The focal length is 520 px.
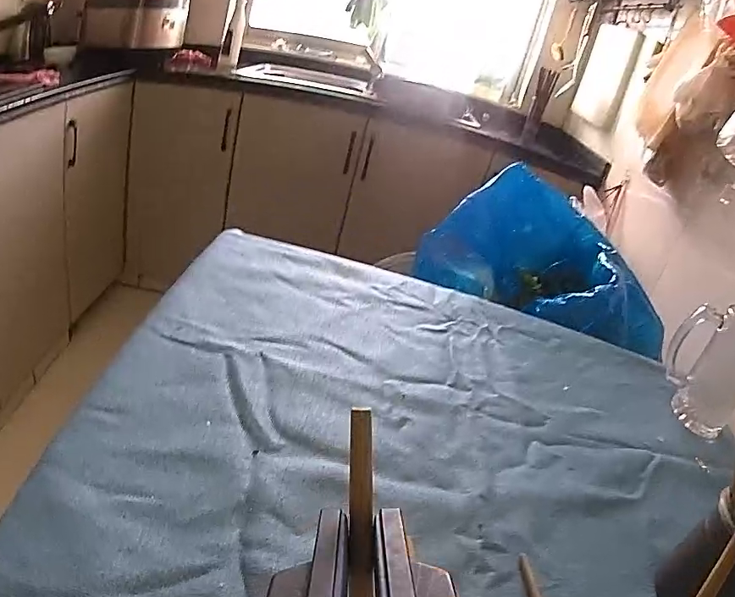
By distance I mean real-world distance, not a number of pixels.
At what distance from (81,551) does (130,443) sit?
9.3 cm

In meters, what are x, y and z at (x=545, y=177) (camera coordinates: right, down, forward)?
(0.524, -0.374, 1.464)

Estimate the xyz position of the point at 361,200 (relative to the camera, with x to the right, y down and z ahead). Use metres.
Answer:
(-0.016, -0.296, 1.549)

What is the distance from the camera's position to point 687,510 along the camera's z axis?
15.94 inches

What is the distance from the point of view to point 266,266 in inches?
22.77

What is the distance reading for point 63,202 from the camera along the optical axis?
1.20m

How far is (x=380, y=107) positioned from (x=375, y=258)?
1.552 feet

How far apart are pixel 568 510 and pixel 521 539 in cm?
6.3

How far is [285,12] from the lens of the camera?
1.86 meters

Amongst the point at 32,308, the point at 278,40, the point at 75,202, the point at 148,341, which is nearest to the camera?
the point at 148,341

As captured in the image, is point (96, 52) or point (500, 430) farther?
point (96, 52)

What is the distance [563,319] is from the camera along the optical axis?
696 mm

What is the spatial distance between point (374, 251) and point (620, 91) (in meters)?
0.93

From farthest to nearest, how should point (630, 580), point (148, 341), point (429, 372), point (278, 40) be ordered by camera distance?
1. point (278, 40)
2. point (429, 372)
3. point (148, 341)
4. point (630, 580)

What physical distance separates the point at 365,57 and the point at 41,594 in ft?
5.95

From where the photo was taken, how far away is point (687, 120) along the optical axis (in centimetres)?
86.2

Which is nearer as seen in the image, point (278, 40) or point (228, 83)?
point (228, 83)

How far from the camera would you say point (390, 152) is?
1475 mm

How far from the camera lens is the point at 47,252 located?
117.6 centimetres

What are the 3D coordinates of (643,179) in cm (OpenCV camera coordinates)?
(70.2, -33.1, 118.6)

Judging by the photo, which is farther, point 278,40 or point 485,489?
point 278,40

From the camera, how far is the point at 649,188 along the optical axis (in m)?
1.15

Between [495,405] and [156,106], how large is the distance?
1.41 meters
